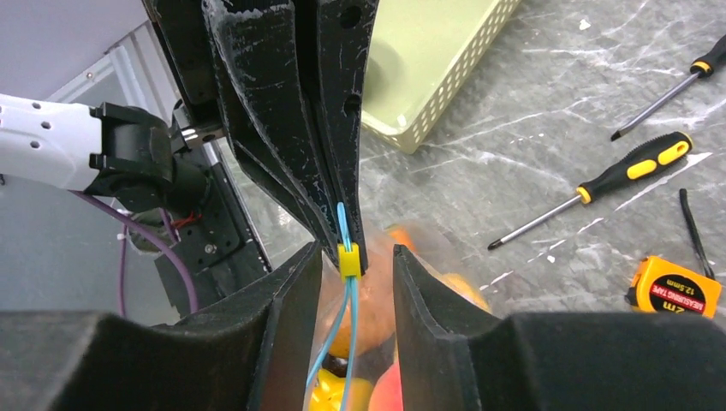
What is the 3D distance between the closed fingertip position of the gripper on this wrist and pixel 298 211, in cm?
4.5

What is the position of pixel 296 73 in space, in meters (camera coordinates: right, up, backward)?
(-0.023, 0.041, -0.115)

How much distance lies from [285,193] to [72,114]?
0.247 metres

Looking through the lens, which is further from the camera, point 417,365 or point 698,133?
point 698,133

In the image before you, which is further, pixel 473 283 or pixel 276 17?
pixel 473 283

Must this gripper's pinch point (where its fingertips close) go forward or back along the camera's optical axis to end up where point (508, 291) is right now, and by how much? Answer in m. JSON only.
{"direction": "forward", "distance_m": 0.207}

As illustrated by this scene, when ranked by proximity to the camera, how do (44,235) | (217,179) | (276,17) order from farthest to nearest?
(44,235)
(217,179)
(276,17)

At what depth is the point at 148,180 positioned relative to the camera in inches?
13.50

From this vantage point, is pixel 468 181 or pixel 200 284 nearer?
pixel 468 181

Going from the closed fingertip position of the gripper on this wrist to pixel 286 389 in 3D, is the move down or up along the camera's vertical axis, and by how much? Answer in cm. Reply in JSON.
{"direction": "down", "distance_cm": 2.7}

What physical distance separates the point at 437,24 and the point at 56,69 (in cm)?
56.1

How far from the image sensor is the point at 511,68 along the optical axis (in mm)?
408

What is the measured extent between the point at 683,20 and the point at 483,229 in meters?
0.297

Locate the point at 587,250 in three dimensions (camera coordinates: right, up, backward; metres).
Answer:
(0.206, -0.044, -0.348)

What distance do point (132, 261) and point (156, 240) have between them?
13.4 centimetres

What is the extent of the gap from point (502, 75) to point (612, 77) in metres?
0.108

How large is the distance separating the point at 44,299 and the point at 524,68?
2.165 feet

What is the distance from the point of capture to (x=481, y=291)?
36.2 cm

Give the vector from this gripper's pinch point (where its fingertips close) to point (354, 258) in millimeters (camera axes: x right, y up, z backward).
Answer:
(-1, -4, -8)

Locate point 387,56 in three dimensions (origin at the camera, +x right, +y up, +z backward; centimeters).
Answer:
(2.1, 17.7, -44.6)

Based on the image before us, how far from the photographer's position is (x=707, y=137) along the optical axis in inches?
13.63

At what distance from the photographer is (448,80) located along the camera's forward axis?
0.362 metres

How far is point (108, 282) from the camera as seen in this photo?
46.5 cm

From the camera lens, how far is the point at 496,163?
387 mm

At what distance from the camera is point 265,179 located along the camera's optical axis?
18.0 cm

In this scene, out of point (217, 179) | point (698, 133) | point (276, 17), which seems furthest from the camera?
point (217, 179)

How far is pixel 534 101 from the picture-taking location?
0.393 m
